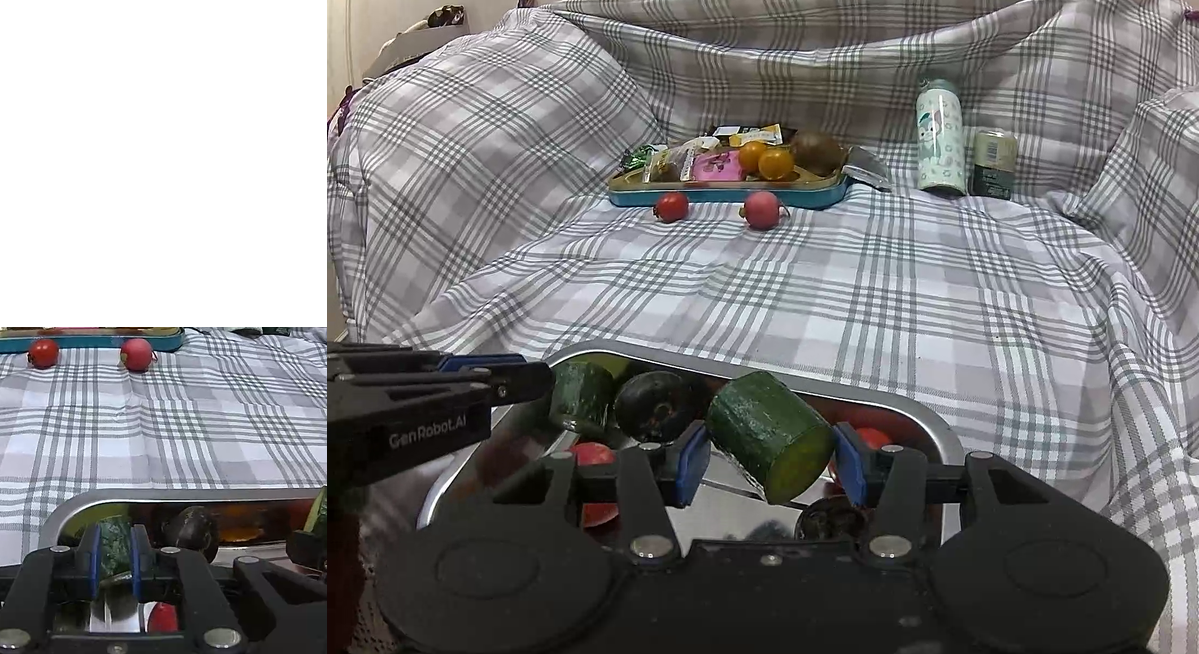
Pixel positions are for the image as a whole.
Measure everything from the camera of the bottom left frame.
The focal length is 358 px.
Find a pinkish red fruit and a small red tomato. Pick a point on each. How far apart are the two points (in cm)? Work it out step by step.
Pinkish red fruit: pixel (137, 354), depth ≈ 38.6 cm
Small red tomato: pixel (43, 353), depth ≈ 38.7 cm
Gap in the image plane ≈ 10.5 cm
Depth gap = 38.7 - 38.6 = 0.1 cm
Straight-line distance = √(gap in the image plane² + depth gap²) = √(10.5² + 0.1²) = 10.5 cm
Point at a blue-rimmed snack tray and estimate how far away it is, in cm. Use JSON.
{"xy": [67, 341], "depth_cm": 42.2}
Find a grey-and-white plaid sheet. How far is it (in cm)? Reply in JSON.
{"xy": [163, 435], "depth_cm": 30.7}
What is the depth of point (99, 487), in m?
0.251
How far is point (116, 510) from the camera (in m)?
0.226
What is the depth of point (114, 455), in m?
0.280
